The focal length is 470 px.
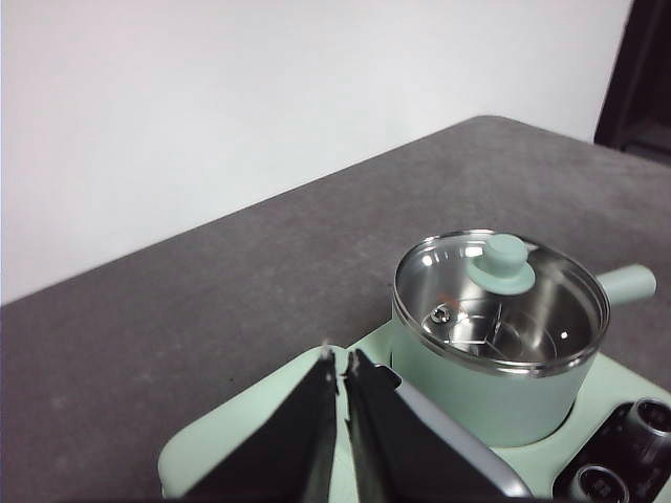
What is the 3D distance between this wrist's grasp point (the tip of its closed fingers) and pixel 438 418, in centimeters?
20.0

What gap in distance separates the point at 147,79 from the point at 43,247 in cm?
24.3

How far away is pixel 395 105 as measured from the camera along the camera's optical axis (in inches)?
34.86

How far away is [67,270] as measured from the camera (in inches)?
24.46

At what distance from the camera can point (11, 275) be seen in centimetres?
57.6

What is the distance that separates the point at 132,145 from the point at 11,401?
319mm

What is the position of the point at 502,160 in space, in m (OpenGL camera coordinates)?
(0.293, 0.168, -0.878)

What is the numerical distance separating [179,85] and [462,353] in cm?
49.7

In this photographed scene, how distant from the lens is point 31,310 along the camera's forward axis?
574 mm

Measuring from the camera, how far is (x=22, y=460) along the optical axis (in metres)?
0.415

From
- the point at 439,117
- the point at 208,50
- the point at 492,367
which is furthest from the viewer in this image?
the point at 439,117

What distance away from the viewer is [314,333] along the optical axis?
533 mm

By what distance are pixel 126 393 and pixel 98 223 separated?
0.825 ft

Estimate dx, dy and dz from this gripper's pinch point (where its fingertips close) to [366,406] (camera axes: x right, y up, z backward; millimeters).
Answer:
(3, 0, 32)

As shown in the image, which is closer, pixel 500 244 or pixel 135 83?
pixel 500 244

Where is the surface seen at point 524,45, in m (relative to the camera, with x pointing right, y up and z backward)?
(0.402, 0.459, -1.062)

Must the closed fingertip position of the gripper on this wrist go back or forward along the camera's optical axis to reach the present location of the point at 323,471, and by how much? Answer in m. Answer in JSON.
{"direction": "back", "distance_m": 0.027}

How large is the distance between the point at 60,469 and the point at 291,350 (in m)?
0.229

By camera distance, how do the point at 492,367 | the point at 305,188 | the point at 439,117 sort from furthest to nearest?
1. the point at 439,117
2. the point at 305,188
3. the point at 492,367

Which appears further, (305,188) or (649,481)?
(305,188)

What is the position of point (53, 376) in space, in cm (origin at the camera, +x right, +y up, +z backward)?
(-29.7, -12.8, -49.1)

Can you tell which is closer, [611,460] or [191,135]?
[611,460]

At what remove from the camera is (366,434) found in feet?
0.294

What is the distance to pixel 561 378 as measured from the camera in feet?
1.033

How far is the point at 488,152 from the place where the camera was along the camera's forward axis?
90.9 cm

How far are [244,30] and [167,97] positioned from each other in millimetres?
138

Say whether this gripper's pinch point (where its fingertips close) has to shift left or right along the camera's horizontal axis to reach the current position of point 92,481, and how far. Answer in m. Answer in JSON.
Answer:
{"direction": "left", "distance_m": 0.210}
